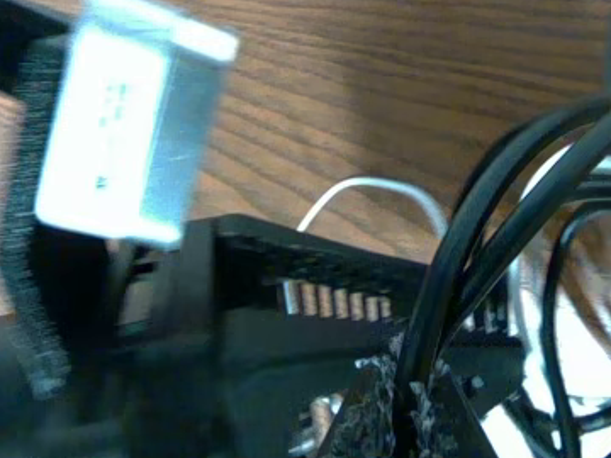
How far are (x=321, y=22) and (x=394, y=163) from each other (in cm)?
7.9

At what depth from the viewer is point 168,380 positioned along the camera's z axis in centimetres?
11.3

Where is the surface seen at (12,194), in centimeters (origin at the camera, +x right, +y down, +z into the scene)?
(-4.8, -0.6, 10.1)

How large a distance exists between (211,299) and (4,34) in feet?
0.233

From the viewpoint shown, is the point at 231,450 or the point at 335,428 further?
the point at 231,450

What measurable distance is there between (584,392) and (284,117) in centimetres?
18.6

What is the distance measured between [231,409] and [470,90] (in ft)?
0.502

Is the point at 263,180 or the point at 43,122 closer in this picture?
the point at 43,122

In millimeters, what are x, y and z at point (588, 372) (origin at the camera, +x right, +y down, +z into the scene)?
(102, 52, 186)

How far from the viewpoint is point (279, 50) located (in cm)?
28.1

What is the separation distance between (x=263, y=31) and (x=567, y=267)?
192 millimetres

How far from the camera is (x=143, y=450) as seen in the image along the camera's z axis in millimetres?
104

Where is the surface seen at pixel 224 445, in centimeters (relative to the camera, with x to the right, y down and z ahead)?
(-1.5, 4.3, 11.3)

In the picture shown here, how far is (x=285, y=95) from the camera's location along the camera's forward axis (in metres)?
0.280

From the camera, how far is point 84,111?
0.316 ft

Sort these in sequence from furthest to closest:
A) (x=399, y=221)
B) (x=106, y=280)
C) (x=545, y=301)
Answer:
(x=399, y=221) > (x=545, y=301) > (x=106, y=280)

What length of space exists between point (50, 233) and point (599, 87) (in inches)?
6.59

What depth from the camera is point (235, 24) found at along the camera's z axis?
0.991ft

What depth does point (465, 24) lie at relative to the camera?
0.679ft

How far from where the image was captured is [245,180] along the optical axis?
308mm

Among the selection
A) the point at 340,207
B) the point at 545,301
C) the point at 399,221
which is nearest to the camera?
the point at 545,301

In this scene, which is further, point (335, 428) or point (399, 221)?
point (399, 221)

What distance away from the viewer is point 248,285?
163 mm
